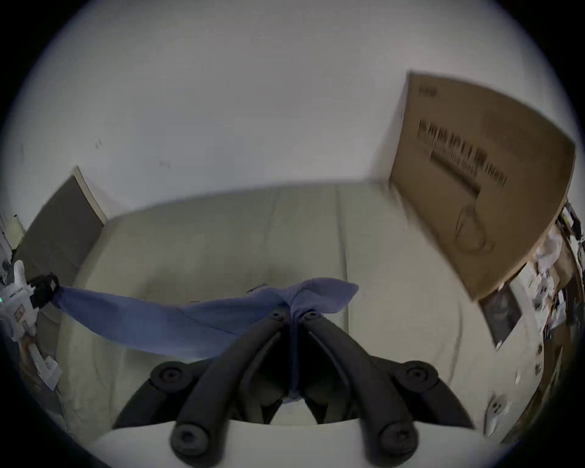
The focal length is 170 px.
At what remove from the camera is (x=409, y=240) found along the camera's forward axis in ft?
1.30

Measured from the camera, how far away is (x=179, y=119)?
401 millimetres

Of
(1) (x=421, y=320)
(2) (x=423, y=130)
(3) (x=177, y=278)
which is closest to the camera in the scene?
(1) (x=421, y=320)

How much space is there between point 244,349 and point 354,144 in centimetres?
65.8

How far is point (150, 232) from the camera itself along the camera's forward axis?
47.0cm

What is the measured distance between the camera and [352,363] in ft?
0.17

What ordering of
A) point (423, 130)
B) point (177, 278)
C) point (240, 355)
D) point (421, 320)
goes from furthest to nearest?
point (423, 130)
point (177, 278)
point (421, 320)
point (240, 355)

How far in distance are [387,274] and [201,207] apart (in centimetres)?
58.5

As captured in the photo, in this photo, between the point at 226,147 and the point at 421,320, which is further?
the point at 226,147

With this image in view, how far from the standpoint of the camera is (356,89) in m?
0.40

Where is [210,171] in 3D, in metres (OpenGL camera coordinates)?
(-0.300, 0.230, -0.561)

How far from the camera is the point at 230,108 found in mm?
417

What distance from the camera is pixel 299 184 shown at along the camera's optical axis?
597 mm

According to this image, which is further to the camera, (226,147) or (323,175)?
(323,175)

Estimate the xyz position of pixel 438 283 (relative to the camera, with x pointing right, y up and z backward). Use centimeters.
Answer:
(34.6, -11.7, -30.2)

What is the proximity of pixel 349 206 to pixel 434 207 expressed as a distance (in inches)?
11.32

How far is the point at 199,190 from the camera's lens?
0.61 m

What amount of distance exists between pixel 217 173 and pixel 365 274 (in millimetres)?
576

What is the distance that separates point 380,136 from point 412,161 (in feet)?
0.48

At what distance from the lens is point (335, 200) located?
1.724ft

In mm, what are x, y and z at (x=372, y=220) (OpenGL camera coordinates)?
(225, 40, -455)

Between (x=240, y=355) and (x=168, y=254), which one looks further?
(x=168, y=254)

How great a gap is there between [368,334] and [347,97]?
2.080 ft
